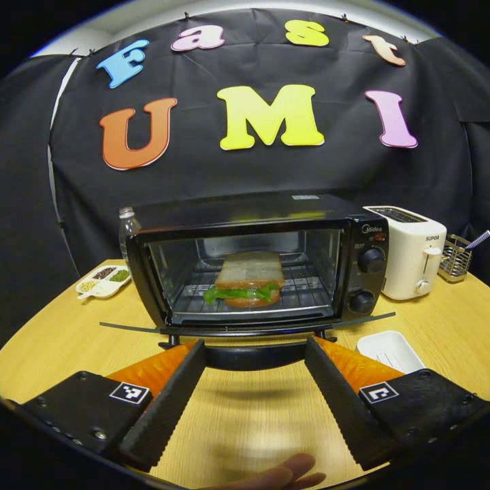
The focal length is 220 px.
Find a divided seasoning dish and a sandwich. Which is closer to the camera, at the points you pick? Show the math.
Divided seasoning dish: pixel (102, 281), depth ≈ 44.2 cm
Sandwich: pixel (250, 280), depth ≈ 29.9 cm
Compare the depths: 29.9 < 44.2
Closer: sandwich
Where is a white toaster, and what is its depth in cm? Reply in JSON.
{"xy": [416, 233], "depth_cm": 27.4}
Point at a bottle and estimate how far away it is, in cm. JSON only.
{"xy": [129, 225], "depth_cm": 36.0}
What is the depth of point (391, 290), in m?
0.330
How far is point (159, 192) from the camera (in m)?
0.620
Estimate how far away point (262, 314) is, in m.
0.295
